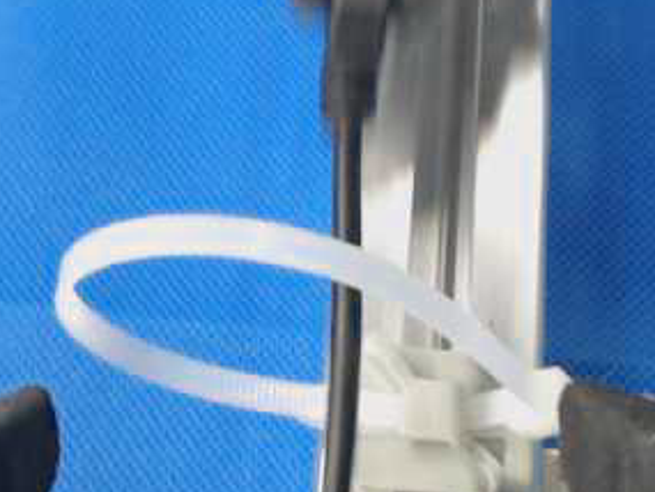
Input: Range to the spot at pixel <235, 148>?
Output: Roughly 253 mm.
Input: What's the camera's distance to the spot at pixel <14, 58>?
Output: Roughly 263 mm.
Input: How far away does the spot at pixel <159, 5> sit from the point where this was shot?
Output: Roughly 267 mm.
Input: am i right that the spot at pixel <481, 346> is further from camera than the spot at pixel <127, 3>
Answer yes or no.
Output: No.
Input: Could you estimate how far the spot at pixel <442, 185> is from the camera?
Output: Roughly 222 mm.
